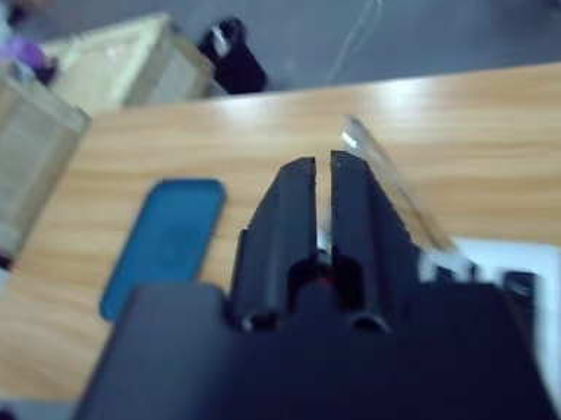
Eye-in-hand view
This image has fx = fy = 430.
how far away is point (214, 122) from the camera in this shot
In m, please.
=> 0.77
Tell me whether point (10, 214) is closer to the camera than point (491, 5).
=> Yes.
i need the depth for point (284, 32)
In m, please.
=> 2.06
i need the depth for point (101, 272)
In m, please.
=> 0.73
Quick one: depth of point (429, 179)? In m, please.
=> 0.51
